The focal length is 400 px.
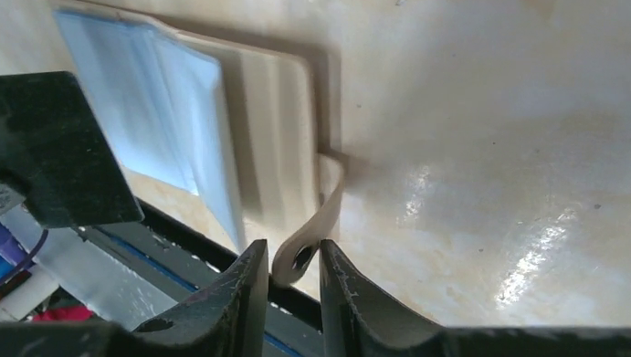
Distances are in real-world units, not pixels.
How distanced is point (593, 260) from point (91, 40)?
22.3 centimetres

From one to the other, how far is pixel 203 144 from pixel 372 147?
0.253 ft

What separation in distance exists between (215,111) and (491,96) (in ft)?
0.329

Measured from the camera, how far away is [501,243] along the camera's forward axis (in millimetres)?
140

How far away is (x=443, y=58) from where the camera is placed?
0.365ft

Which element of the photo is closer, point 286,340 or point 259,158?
point 259,158

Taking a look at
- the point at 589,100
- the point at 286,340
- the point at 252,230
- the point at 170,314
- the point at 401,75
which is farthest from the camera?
the point at 286,340

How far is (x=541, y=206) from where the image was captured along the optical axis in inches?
4.83

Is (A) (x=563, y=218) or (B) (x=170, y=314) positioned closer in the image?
(B) (x=170, y=314)

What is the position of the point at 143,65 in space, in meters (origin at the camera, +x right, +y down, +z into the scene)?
(-0.077, -0.051, 0.176)

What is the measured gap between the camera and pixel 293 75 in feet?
0.448

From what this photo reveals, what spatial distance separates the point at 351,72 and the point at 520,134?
5.4 centimetres

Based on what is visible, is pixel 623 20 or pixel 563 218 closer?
pixel 623 20

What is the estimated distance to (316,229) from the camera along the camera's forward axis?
5.58 inches

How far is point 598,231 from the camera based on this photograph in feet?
0.387

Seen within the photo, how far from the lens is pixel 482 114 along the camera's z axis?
0.378ft

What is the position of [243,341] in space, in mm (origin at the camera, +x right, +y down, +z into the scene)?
(-16, 36, 85)

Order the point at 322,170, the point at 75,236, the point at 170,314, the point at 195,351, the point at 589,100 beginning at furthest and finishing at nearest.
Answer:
the point at 75,236, the point at 322,170, the point at 589,100, the point at 170,314, the point at 195,351

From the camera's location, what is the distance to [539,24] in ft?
0.310

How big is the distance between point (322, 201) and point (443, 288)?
65 mm

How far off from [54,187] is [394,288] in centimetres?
17.0

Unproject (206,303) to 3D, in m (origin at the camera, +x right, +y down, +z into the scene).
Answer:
(-0.023, 0.027, 0.083)

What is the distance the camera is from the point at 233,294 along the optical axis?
8.9cm
